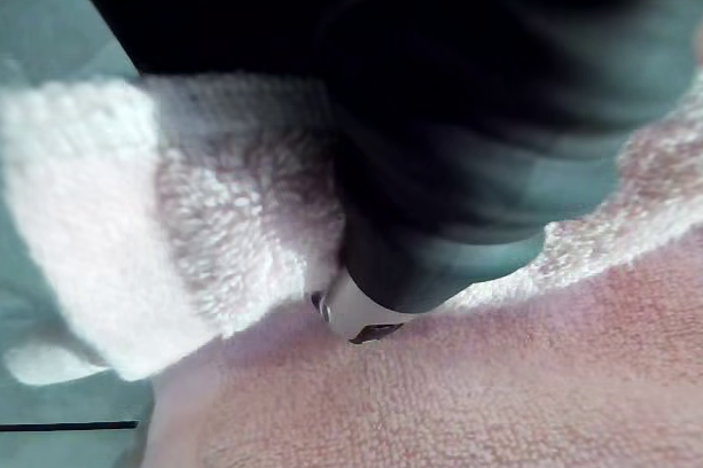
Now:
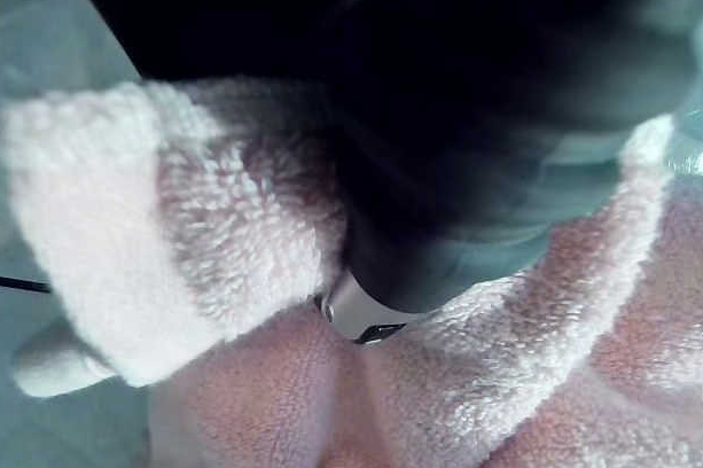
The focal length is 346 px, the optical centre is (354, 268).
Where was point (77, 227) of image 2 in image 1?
moved
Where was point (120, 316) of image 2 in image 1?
moved
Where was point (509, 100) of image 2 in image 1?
on the gripper
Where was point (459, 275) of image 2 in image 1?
moved
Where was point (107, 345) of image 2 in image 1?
moved
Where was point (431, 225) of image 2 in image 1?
on the gripper
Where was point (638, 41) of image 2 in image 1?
on the gripper
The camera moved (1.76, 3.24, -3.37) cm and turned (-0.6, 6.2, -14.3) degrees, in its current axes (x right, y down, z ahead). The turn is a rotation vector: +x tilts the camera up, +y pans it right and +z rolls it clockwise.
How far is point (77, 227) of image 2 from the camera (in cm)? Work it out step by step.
Match in image 1: it moved, so can't triangulate
Depth by eye ≈ 7.3 cm
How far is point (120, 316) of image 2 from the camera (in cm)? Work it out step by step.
Match in image 1: it moved, so can't triangulate
Depth by eye ≈ 8.3 cm
